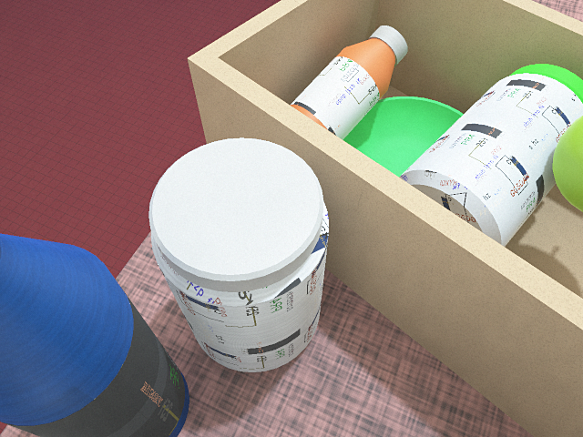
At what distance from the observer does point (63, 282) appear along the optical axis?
159mm

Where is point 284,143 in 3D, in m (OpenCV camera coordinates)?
(-0.004, -0.043, 0.276)

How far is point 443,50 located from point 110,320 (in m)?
0.33

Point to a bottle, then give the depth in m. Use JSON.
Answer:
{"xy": [352, 82], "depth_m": 0.342}

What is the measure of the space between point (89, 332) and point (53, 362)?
1.4 cm

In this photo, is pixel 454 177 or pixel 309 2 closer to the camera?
pixel 454 177

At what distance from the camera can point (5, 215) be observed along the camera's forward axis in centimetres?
134.8

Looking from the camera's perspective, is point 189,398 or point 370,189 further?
point 189,398

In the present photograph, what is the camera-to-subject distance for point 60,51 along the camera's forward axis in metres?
1.75

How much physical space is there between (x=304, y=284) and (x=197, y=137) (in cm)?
134.9

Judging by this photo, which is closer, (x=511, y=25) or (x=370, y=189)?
(x=370, y=189)

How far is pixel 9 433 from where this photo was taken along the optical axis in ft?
0.95

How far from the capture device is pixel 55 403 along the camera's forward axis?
16.4cm

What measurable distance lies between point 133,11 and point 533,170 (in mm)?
1943

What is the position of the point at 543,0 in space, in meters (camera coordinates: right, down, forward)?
(0.280, -0.243, 0.530)

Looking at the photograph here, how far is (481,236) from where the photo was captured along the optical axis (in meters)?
0.22

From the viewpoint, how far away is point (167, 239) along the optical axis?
8.24 inches

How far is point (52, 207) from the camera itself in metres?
1.36
